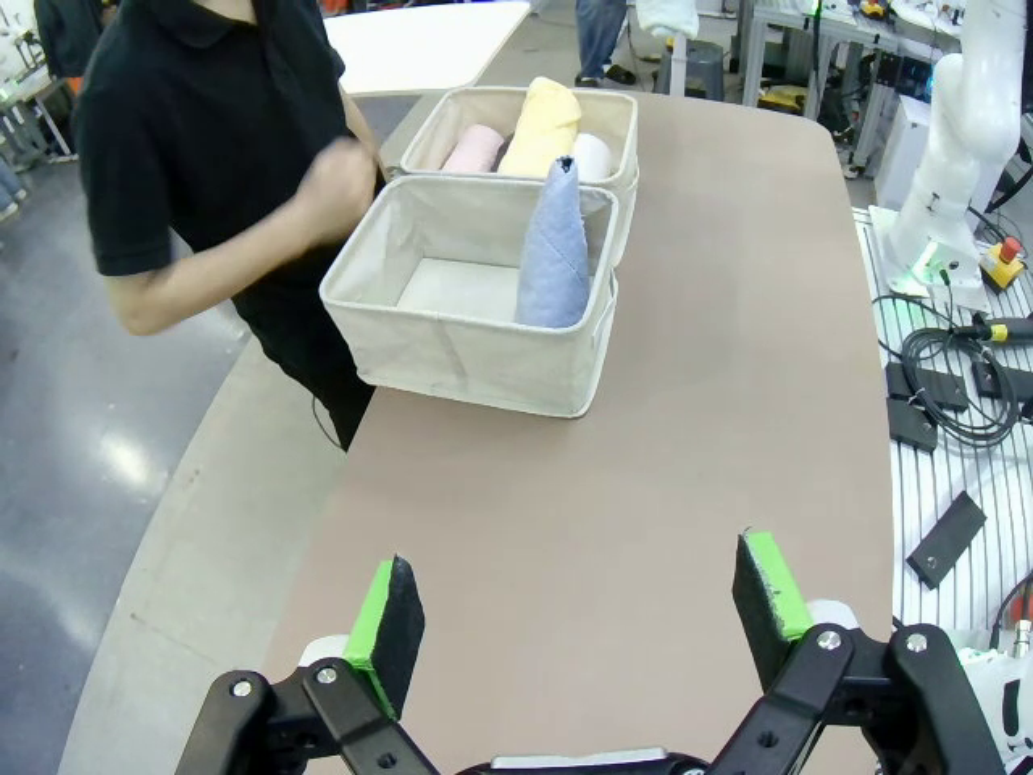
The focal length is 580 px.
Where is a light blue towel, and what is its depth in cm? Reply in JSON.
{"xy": [554, 262], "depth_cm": 58.6}
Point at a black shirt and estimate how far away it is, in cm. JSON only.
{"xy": [205, 113], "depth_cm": 51.9}
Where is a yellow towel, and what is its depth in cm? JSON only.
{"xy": [546, 128], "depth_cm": 70.7}
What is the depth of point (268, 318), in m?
0.79
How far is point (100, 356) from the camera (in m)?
2.04
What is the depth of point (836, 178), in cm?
83.1
